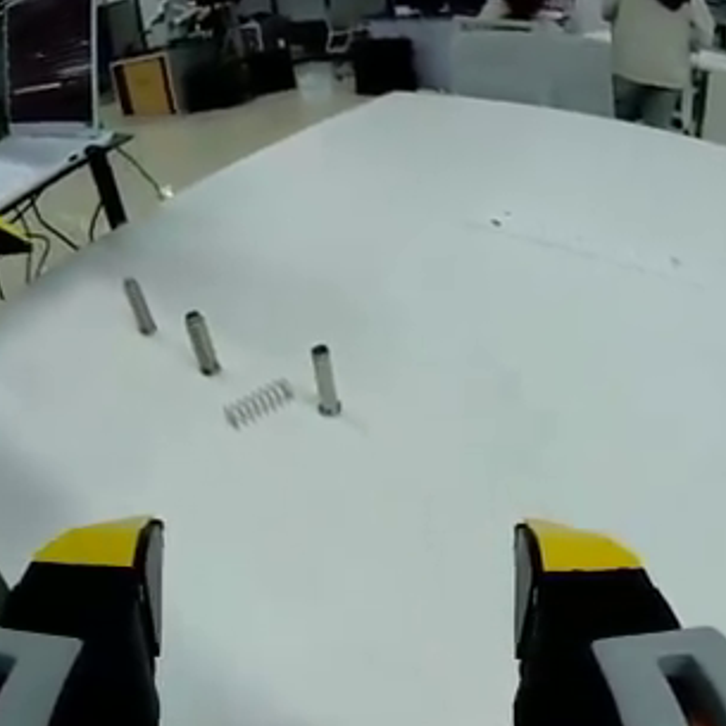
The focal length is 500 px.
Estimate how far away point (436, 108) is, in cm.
103.8
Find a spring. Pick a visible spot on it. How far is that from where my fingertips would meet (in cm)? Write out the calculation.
Where the fingertips would meet: at (342, 541), depth ~ 12.5 cm
Spring: at (260, 403), depth ~ 37.6 cm
Ahead = object depth - fingertip depth = 37.6 - 12.5 = 25.1 cm
Right of the fingertips ~ -5.5 cm
Down from the fingertips ~ 0.8 cm
Straight-line distance = sqrt(ahead**2 + right**2 + down**2) = sqrt(25.1**2 + (-5.5)**2 + 0.8**2) = 25.7 cm
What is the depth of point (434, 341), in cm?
40.8
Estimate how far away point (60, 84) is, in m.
0.571
